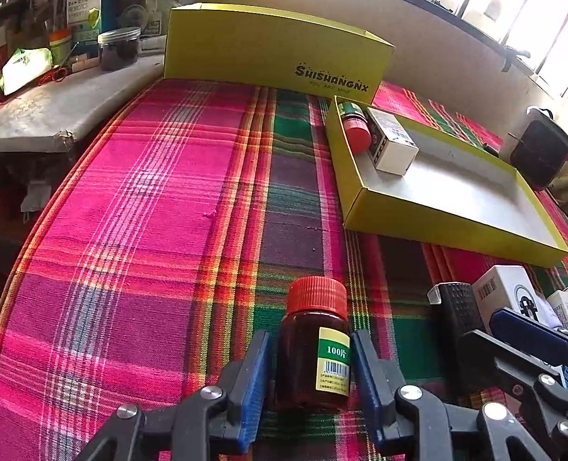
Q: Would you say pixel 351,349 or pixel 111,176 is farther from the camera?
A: pixel 111,176
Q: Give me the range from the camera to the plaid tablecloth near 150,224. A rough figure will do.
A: approximately 16 centimetres
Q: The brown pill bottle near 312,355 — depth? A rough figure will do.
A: approximately 9 centimetres
